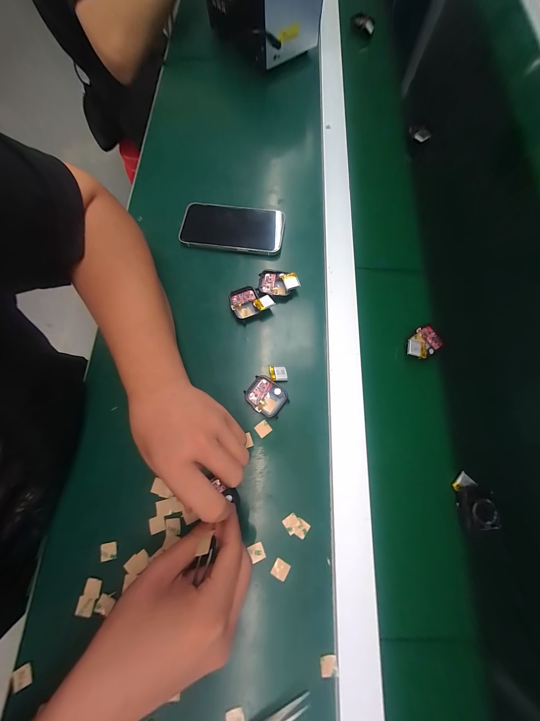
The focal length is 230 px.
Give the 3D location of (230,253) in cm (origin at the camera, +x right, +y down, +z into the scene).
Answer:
(-5.6, -15.2, 32.5)

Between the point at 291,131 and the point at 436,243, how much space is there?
3.594 feet

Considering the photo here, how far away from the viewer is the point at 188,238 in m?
0.323

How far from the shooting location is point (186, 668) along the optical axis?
0.146 m

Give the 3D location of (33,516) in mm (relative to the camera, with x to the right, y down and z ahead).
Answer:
(-234, 155, 226)

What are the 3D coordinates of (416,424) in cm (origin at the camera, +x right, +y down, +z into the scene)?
(64.6, 28.4, 100.3)

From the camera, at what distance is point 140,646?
5.71 inches

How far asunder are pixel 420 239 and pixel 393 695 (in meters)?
1.718

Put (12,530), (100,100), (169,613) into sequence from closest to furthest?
(169,613) < (12,530) < (100,100)

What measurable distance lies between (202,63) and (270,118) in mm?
183

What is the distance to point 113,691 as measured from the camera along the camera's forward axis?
0.137 meters

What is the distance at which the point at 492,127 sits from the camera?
0.844 meters

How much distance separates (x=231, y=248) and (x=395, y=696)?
996mm

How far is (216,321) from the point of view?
0.297 meters

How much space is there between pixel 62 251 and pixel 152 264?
0.084 meters

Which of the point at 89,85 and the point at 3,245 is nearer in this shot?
the point at 3,245

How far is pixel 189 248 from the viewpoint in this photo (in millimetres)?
327

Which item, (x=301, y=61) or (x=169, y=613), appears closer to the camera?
(x=169, y=613)

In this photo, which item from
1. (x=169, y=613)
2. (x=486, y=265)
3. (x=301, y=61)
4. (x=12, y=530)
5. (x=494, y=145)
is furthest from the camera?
(x=486, y=265)

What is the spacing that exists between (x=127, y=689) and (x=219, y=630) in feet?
0.191

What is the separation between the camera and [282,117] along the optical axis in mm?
546

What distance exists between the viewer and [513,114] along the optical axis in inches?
31.22

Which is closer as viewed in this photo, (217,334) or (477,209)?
(217,334)
